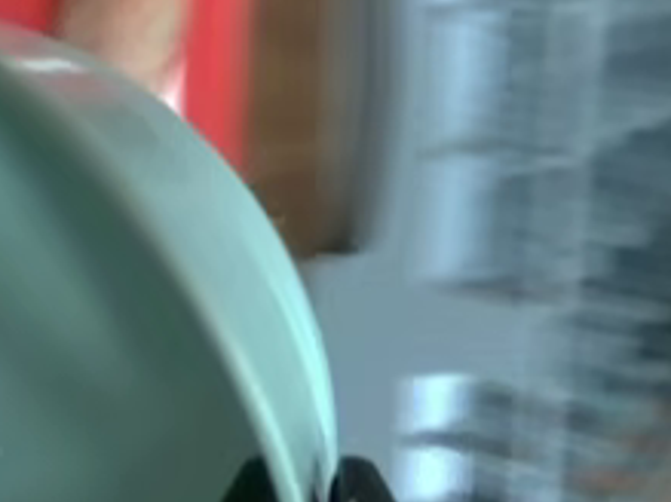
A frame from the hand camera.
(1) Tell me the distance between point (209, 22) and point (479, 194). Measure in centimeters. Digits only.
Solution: 12.1
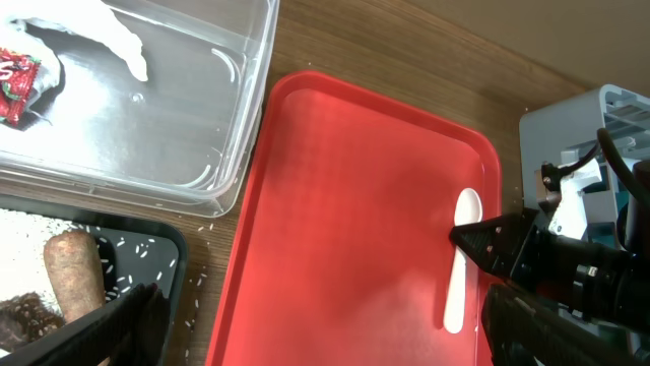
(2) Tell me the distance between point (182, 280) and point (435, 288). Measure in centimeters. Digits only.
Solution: 26.0
